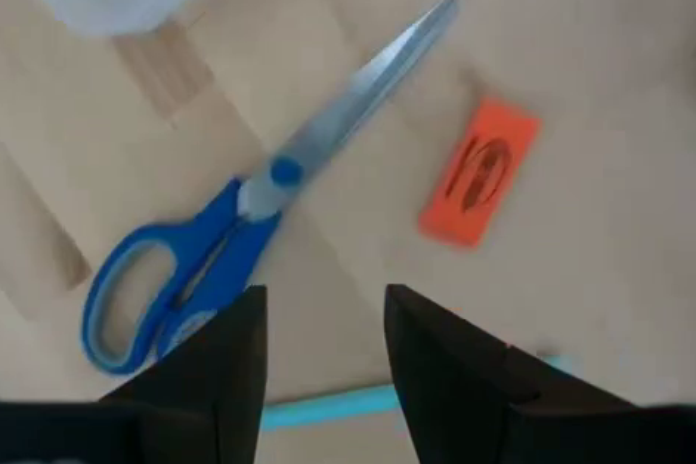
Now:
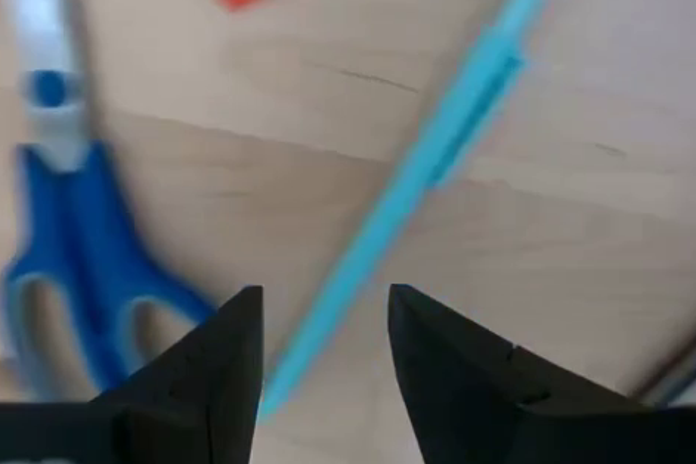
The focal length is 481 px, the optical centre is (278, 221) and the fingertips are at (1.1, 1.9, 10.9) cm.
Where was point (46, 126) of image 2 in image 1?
[260, 184]
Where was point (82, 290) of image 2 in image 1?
[183, 279]
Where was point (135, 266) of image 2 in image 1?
[225, 292]
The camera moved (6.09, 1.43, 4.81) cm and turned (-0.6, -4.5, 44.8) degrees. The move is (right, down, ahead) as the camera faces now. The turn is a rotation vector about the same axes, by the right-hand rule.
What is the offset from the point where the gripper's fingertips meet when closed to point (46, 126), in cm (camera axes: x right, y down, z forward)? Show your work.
In image 1: (260, 184)
Lens distortion: small
Corrected for the turn = (260, 184) rotated by (0.6, 4.5, -44.8) degrees = (271, 189)
Parallax in x = 271 − 46 = 225 px
Pixels from centre = 271 − 278 = -7 px
Depth = (focal length × move right − pixels from centre × move ahead) ÷ parallax = (481 × 6.09 − (-7) × 4.81) ÷ 225 = (2929.29 − (-33.67)) ÷ 225 = 2962.96 ÷ 225 = 13.2 cm
Right of the camera = (x − centre x) × depth ÷ focal length = (46 − 278) × 13.2 ÷ 481 = -6.4 cm
Down from the camera = (y − centre y) × depth ÷ focal length = (126 − 221) × 13.2 ÷ 481 = -2.6 cm
From the fingertips = (right, down, depth) − fingertips = (-6.4, -2.6, 13.2) − (1.1, 1.9, 10.9) = (-7.5, -4.5, 2.3) cm
Between the fingers? no
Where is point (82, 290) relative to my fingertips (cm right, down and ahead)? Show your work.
In image 1: (183, 279)
Lens distortion: small
Corrected for the turn = (183, 279) rotated by (0.6, 4.5, -44.8) degrees = (284, 310)
Parallax in x = 284 − 82 = 202 px
Pixels from centre = 284 − 278 = 6 px
Depth = (focal length × move right − pixels from centre × move ahead) ÷ parallax = (481 × 6.09 − 6 × 4.81) ÷ 202 = (2929.29 − 28.86) ÷ 202 = 2900.43 ÷ 202 = 14.4 cm
Right of the camera = (x − centre x) × depth ÷ focal length = (82 − 278) × 14.4 ÷ 481 = -5.9 cm
Down from the camera = (y − centre y) × depth ÷ focal length = (290 − 221) × 14.4 ÷ 481 = 2.1 cm
From the fingertips = (right, down, depth) − fingertips = (-5.9, 2.1, 14.4) − (1.1, 1.9, 10.9) = (-7.0, 0.2, 3.5) cm
Between the fingers? no
